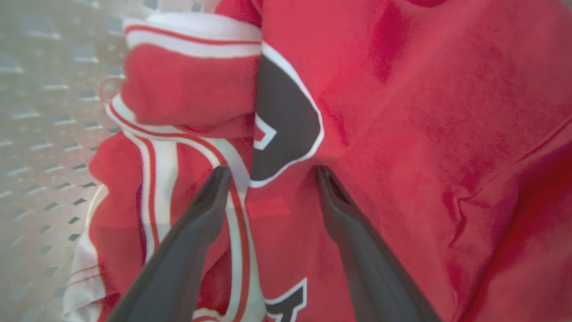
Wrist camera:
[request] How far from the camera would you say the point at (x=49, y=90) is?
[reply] It's about 3 in away.
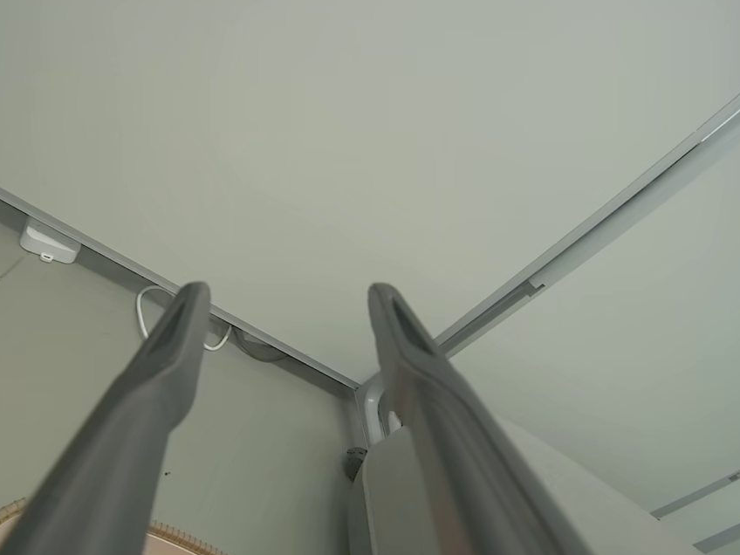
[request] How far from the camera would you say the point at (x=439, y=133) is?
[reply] It's about 27 in away.
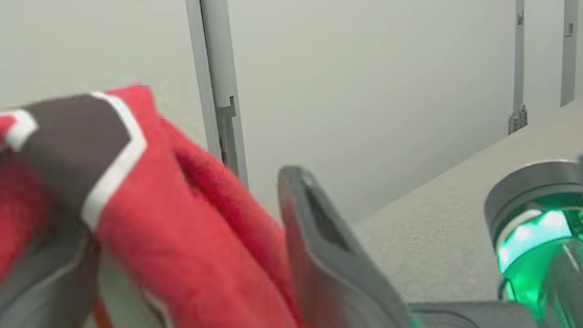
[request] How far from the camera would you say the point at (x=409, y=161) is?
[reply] It's about 50 in away.
